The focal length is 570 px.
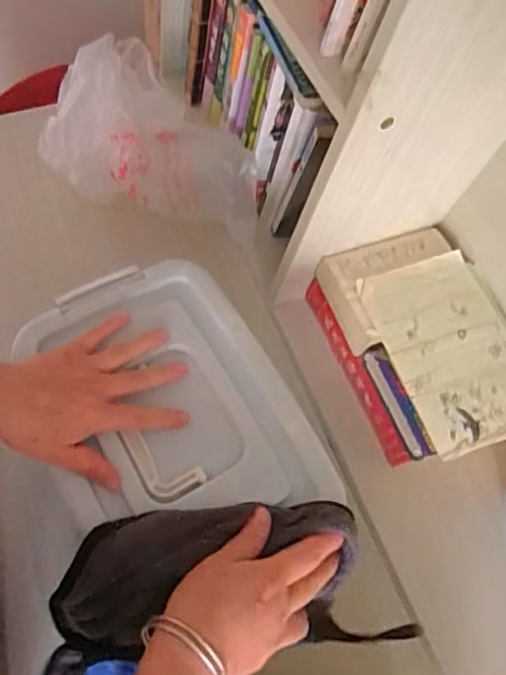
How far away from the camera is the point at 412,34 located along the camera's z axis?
0.35 metres

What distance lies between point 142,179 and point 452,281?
1.202ft

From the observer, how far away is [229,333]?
0.53m

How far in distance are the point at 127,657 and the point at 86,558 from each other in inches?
2.97

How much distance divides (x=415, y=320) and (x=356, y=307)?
0.06 m

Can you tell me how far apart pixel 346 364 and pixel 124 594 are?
35.1 cm

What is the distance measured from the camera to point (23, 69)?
1278 mm

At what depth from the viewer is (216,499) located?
467 millimetres

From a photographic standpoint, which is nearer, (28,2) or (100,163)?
(100,163)

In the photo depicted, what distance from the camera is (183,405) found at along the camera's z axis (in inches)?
19.39

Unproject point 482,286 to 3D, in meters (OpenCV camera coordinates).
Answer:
(0.241, -0.061, 0.638)

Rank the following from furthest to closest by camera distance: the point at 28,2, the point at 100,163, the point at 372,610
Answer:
the point at 28,2 > the point at 100,163 > the point at 372,610

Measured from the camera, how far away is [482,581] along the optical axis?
2.045 feet

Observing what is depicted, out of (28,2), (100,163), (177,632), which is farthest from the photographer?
(28,2)

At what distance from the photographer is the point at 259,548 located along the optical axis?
434 mm

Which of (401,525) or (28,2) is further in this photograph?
(28,2)

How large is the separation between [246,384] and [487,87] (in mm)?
312

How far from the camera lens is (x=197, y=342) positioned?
1.688 feet

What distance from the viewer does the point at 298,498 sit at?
1.560 feet

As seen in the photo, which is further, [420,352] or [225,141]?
[225,141]

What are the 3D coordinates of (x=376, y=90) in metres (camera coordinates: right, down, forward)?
(0.083, -0.172, 0.385)

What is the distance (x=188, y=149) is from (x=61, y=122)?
0.518 feet

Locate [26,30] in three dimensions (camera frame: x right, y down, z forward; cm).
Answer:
(-53.3, -72.5, 120.8)
